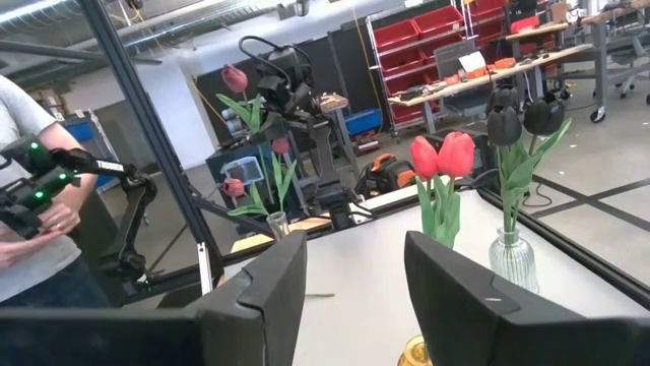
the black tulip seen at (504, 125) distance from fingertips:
12.6 inches
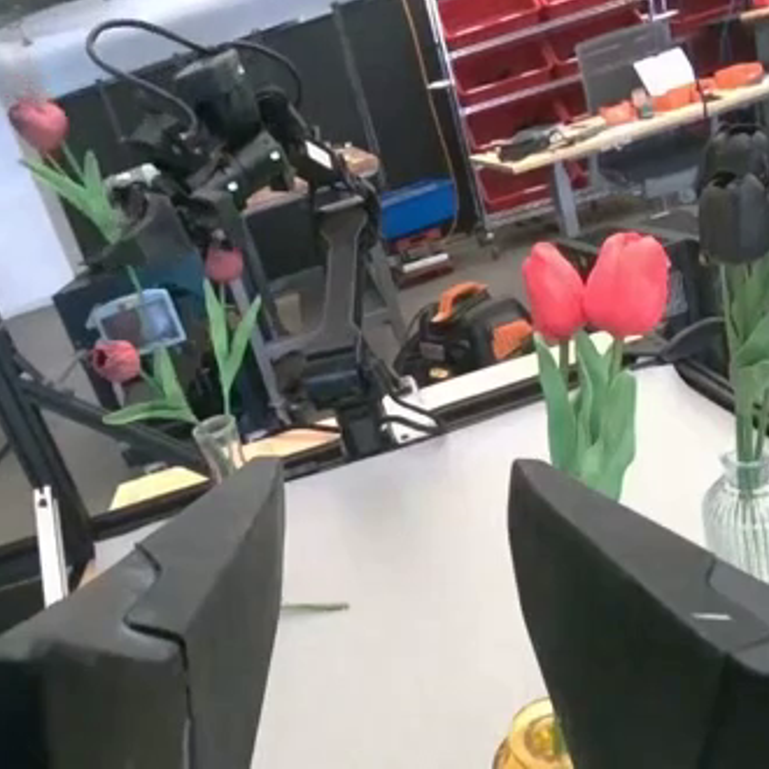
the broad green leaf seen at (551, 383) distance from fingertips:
10.6 inches
